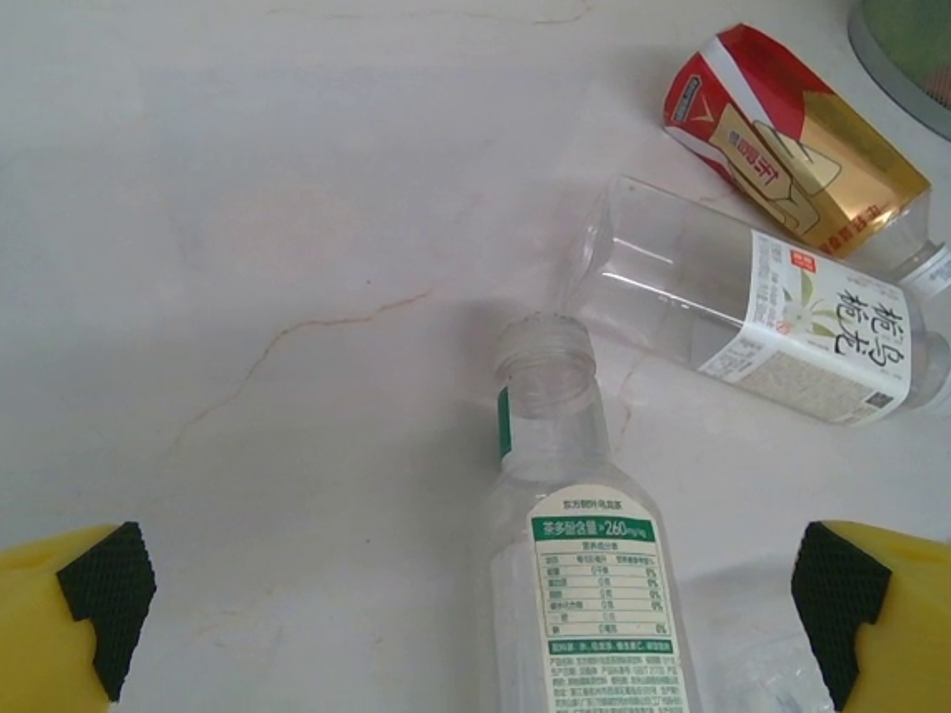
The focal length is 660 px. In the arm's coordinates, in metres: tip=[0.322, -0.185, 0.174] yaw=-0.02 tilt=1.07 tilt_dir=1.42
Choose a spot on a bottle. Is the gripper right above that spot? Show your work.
Bottle: pixel (673, 279)
Going straight down, the gripper lands at: (358, 674)
Error right in the picture ≈ 0.121 m
Error up in the picture ≈ 0.150 m
Picture right, in the arm's axes = (cos(yaw), sin(yaw)) = (cos(-0.02), sin(-0.02)) = (1.000, -0.020)
Picture up, in the arm's axes = (-sin(yaw), cos(yaw)) = (0.020, 1.000)
Move = error right × picture right + error up × picture up = 0.121 × (1.000, -0.020) + 0.150 × (0.020, 1.000) = (0.124, 0.148) m
Target = tip + move = (0.322, -0.185) + (0.124, 0.148) = (0.446, -0.037) m
Length of the move = √(0.124² + 0.148²) = 0.193 m
Lined up (within 0.02 m)? 0.193 ≥ 0.02, so no
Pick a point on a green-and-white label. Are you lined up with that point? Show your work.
Green-and-white label: pixel (610, 645)
Going straight down, the gripper lands at: (358, 674)
Error right in the picture ≈ 0.064 m
Error up in the picture ≈ 0.002 m
Picture right, in the arm's axes = (cos(yaw), sin(yaw)) = (cos(-0.02), sin(-0.02)) = (1.000, -0.020)
Picture up, in the arm's axes = (-sin(yaw), cos(yaw)) = (0.020, 1.000)
Move = error right × picture right + error up × picture up = 0.064 × (1.000, -0.020) + 0.002 × (0.020, 1.000) = (0.064, 0.001) m
Target = tip + move = (0.322, -0.185) + (0.064, 0.001) = (0.386, -0.184) m
Length of the move = √(0.064² + 0.001²) = 0.064 m
Lined up (within 0.02 m)? 0.064 ≥ 0.02, so no
